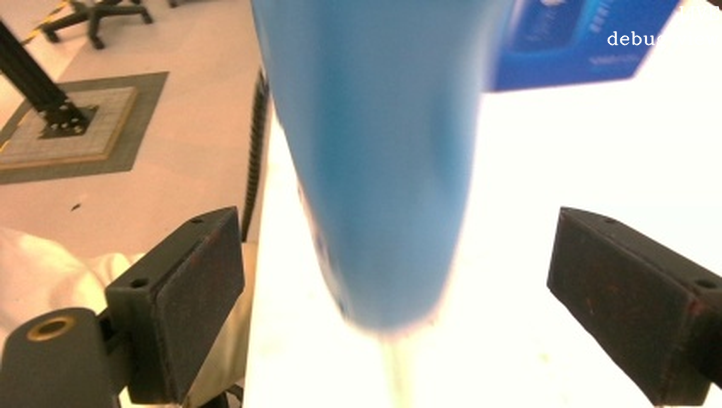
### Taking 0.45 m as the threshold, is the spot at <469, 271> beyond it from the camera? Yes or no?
No.

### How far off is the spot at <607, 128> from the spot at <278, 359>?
0.345 m.

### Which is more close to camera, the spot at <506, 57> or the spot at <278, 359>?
The spot at <278, 359>.

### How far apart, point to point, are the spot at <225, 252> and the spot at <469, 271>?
0.212 m.

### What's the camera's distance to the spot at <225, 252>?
0.088 m.

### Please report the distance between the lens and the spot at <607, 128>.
0.341 m.

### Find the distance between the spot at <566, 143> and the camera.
0.332 m.

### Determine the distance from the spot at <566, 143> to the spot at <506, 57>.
0.105 m.

